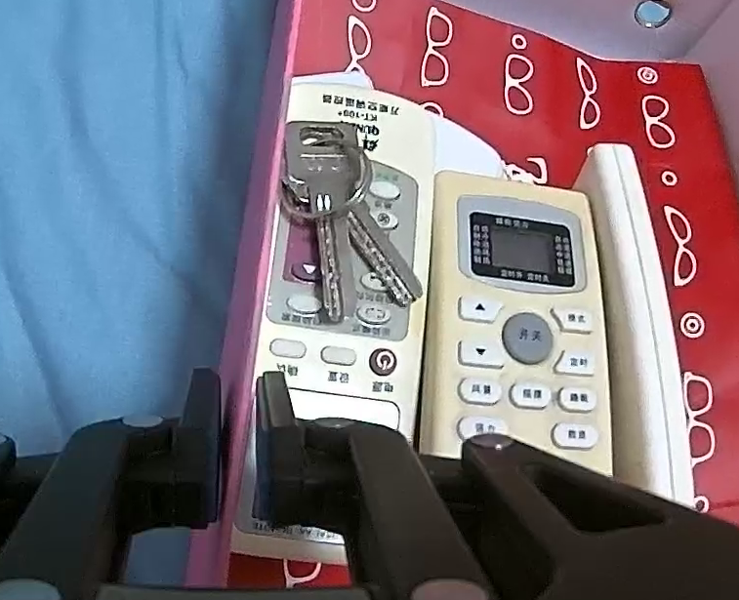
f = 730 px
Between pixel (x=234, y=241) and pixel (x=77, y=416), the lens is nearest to pixel (x=77, y=416).
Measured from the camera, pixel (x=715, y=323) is 26.2 cm away.
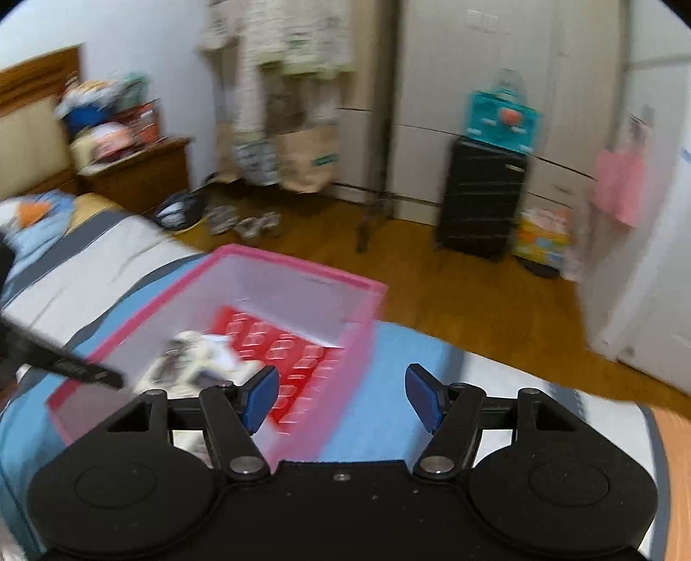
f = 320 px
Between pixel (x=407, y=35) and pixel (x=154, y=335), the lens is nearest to pixel (x=154, y=335).
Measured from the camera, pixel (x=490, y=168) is 112.5 cm away.
